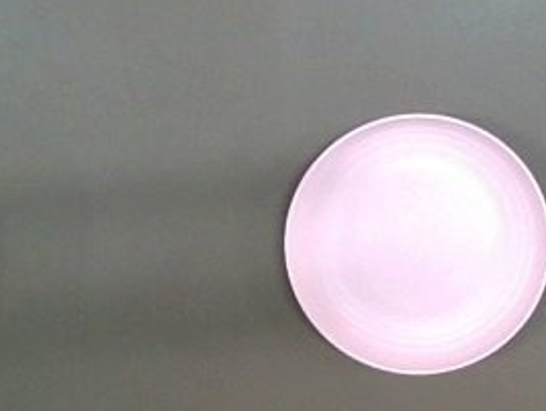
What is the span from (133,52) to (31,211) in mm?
149

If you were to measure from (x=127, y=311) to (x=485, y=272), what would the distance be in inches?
11.08

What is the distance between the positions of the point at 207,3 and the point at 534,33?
243 millimetres

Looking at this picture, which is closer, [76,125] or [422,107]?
[422,107]

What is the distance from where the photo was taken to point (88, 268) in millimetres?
653

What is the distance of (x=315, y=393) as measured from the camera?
0.64m

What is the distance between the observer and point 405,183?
584 millimetres

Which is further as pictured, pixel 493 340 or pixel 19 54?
pixel 19 54

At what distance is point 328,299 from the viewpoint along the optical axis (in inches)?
23.85

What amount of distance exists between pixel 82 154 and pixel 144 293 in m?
0.12

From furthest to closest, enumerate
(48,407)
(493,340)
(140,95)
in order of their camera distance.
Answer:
(48,407)
(140,95)
(493,340)

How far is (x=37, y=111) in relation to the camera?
0.64m

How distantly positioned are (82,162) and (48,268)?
90mm

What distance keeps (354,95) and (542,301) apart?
215 mm

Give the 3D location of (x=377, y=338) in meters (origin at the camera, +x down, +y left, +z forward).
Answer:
(0.101, -0.080, 0.604)

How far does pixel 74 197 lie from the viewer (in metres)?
0.65

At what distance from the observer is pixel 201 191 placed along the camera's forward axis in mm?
625

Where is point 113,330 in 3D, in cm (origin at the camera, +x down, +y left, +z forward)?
(9.8, 12.2, 65.9)

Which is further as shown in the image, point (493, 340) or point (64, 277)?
point (64, 277)

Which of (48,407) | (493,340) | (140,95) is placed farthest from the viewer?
(48,407)

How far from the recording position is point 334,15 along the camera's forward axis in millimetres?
583

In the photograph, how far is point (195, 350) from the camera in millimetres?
649

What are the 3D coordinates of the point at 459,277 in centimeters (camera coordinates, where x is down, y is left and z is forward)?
(5.4, -14.1, 58.8)
